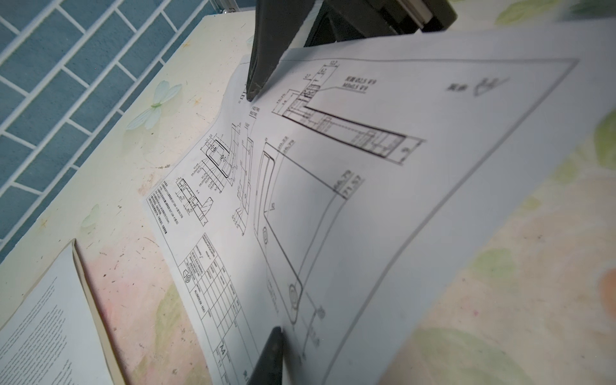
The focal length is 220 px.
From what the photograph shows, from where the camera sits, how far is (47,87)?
0.338 m

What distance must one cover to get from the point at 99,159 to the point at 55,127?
113 mm

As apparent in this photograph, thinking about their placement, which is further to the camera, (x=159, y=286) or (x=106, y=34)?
(x=106, y=34)

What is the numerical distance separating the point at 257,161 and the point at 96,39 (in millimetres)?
465

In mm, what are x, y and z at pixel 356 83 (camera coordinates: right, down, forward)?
(22, -46, 84)

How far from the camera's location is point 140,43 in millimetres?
401

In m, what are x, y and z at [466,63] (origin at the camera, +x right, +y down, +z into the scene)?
(0.045, -0.037, 0.058)

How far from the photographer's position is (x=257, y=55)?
0.105 meters

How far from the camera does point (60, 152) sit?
373 millimetres

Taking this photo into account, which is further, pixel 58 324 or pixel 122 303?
pixel 58 324

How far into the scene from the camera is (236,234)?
17.2 centimetres

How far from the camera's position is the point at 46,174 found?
0.370 metres

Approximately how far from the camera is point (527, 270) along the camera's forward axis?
0.345 ft

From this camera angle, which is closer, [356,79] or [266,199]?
[356,79]

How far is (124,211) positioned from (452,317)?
12.82 inches

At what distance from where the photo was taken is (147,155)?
0.287 m

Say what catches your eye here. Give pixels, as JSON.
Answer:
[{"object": "drawing sheet", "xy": [366, 200]}]

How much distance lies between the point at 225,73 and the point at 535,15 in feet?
1.003
